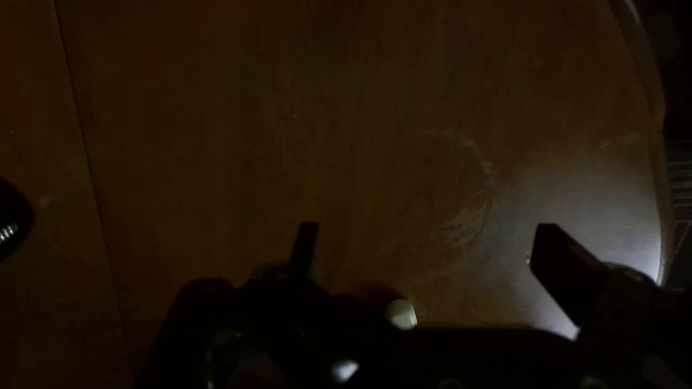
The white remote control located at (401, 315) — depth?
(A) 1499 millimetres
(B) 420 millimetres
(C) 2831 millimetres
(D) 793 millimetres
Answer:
B
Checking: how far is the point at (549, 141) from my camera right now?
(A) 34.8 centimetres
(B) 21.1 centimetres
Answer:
A
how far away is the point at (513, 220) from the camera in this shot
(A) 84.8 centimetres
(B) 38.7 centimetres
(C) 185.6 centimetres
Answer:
B
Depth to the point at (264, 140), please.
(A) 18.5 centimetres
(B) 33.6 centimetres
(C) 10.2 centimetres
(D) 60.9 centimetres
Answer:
B
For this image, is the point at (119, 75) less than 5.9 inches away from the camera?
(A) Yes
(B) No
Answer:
B
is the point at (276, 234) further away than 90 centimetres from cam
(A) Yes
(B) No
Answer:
B
